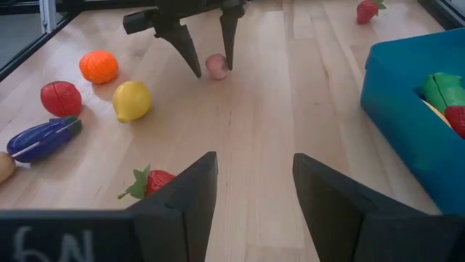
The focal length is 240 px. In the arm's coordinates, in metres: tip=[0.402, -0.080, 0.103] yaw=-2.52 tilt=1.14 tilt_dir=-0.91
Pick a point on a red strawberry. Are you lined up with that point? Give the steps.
Red strawberry: at (454, 112)
Spot straight below the gripper: (255, 251)
Gap right in the image ≈ 0.185 m
Gap up in the image ≈ 0.097 m
Image right, in the arm's axes = (cos(yaw), sin(yaw)) = (cos(-2.52), sin(-2.52)) = (-0.813, -0.582)
Image up, in the arm's axes = (-sin(yaw), cos(yaw)) = (0.582, -0.813)
Move = gap right × image right + gap up × image up = 0.185 × (-0.813, -0.582) + 0.097 × (0.582, -0.813) = (-0.094, -0.187) m
Target = tip + move = (0.402, -0.080) + (-0.094, -0.187) = (0.308, -0.267) m
Distance to move = √((-0.094)² + (-0.187)²) = 0.209 m
Lined up (within 0.02 m)? 0.209 ≥ 0.02, so no
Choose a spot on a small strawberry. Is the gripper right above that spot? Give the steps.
Small strawberry: at (152, 179)
Spot straight below the gripper: (255, 251)
Gap right in the image ≈ -0.088 m
Gap up in the image ≈ 0.053 m
Image right, in the arm's axes = (cos(yaw), sin(yaw)) = (cos(-2.52), sin(-2.52)) = (-0.813, -0.582)
Image up, in the arm's axes = (-sin(yaw), cos(yaw)) = (0.582, -0.813)
Move = gap right × image right + gap up × image up = -0.088 × (-0.813, -0.582) + 0.053 × (0.582, -0.813) = (0.102, 0.008) m
Target = tip + move = (0.402, -0.080) + (0.102, 0.008) = (0.504, -0.072) m
Distance to move = √(0.102² + 0.008²) = 0.102 m
Lined up (within 0.02 m)? 0.102 ≥ 0.02, so no
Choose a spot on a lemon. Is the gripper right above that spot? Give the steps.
Lemon: at (131, 95)
Spot straight below the gripper: (255, 251)
Gap right in the image ≈ -0.135 m
Gap up in the image ≈ 0.159 m
Image right, in the arm's axes = (cos(yaw), sin(yaw)) = (cos(-2.52), sin(-2.52)) = (-0.813, -0.582)
Image up, in the arm's axes = (-sin(yaw), cos(yaw)) = (0.582, -0.813)
Move = gap right × image right + gap up × image up = -0.135 × (-0.813, -0.582) + 0.159 × (0.582, -0.813) = (0.202, -0.051) m
Target = tip + move = (0.402, -0.080) + (0.202, -0.051) = (0.604, -0.131) m
Distance to move = √(0.202² + (-0.051)²) = 0.208 m
Lined up (within 0.02 m)? 0.208 ≥ 0.02, so no
